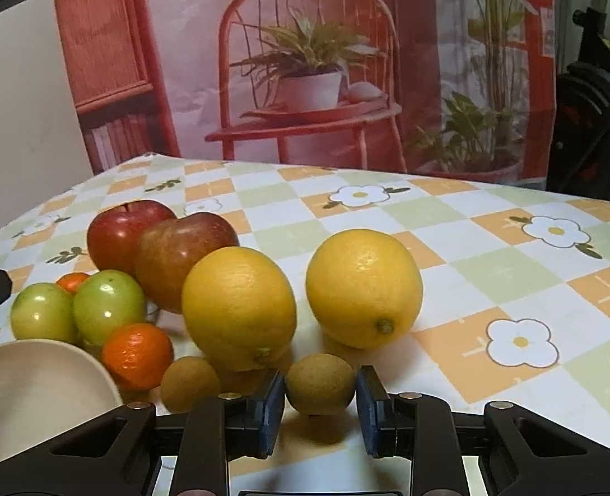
Could you estimate how far the round brown fruit seen at (320, 384) is from the camera? Answer: 133 millimeters
How far back from the lens is pixel (460, 110)? Answer: 995 millimeters
The round brown fruit seen at (320, 384) from pixel (94, 399), distance? Answer: 117 millimeters
Looking at this photo, what's the depth of pixel (492, 63)? Answer: 948 millimeters
What is the true 3D distance from pixel (17, 287) to pixel (317, 56)? Answer: 775 millimeters
